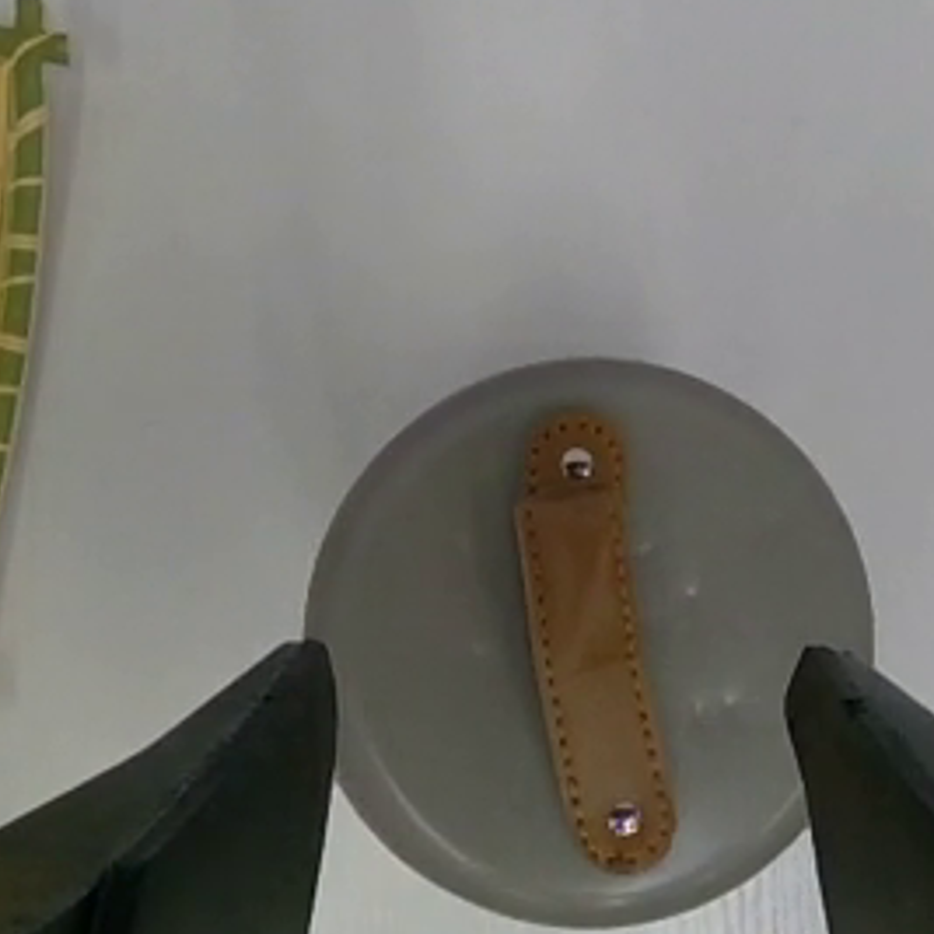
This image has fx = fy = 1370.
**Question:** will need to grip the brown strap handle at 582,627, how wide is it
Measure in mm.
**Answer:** ~19 mm

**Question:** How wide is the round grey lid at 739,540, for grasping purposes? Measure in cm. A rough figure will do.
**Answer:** ~9 cm

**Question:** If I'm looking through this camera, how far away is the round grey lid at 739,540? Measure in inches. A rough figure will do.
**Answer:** ~10 in

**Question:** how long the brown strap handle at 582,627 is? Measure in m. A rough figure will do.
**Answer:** ~0.08 m

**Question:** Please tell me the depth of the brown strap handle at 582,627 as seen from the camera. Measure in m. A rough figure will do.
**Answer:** ~0.24 m

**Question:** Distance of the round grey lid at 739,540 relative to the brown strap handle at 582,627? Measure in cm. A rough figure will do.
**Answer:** ~4 cm

